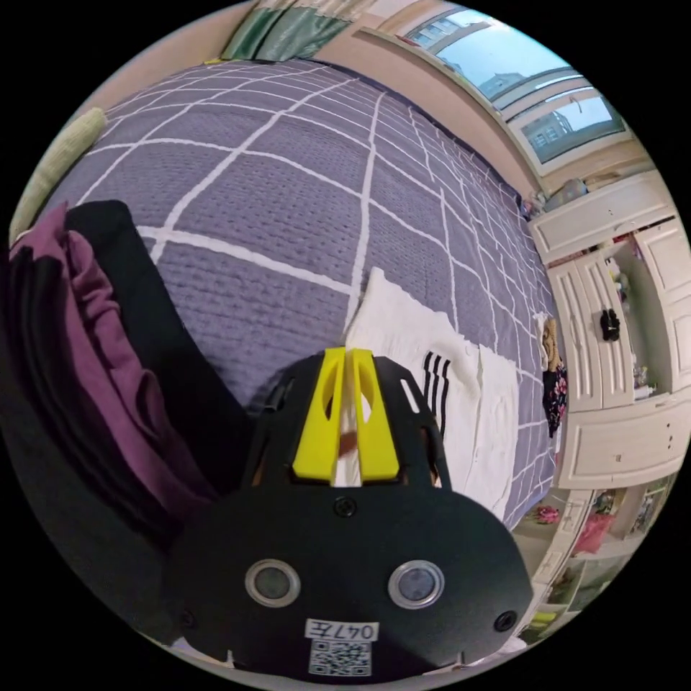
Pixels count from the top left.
Work out how far point x=319, y=509 is from the camera's viewpoint. Use centimeters. A rough figure will do. Just the number.
4
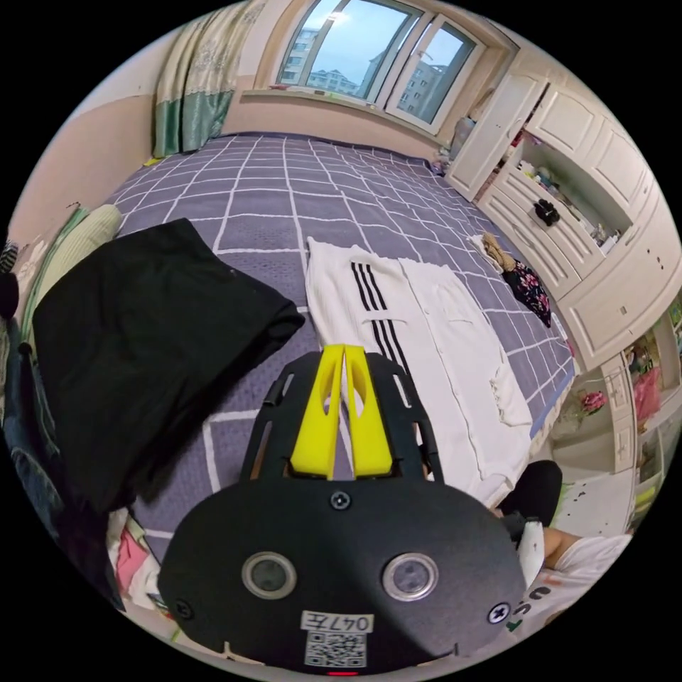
Work out how far point x=248, y=415 is from the camera's viewpoint. Use centimeters. A rough figure will do. Just the number.
23
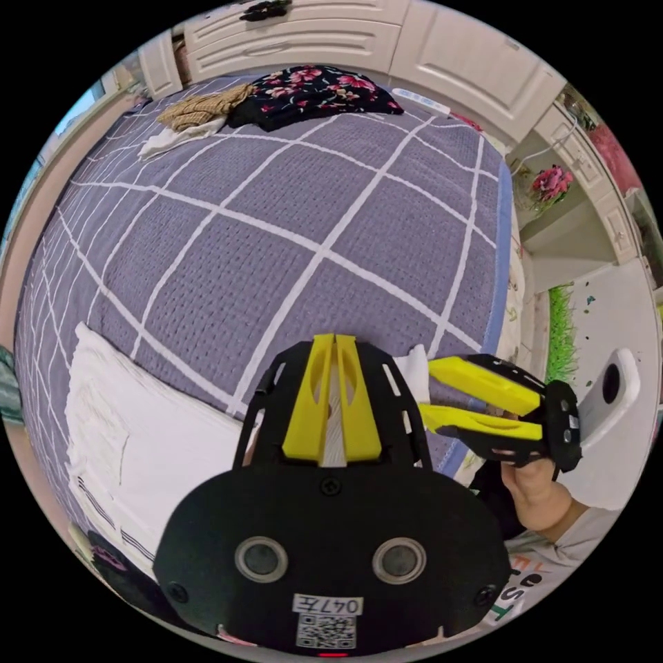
Work out how far point x=321, y=504 is from the camera's viewpoint. Use centimeters. A rough figure will do. Just the number.
4
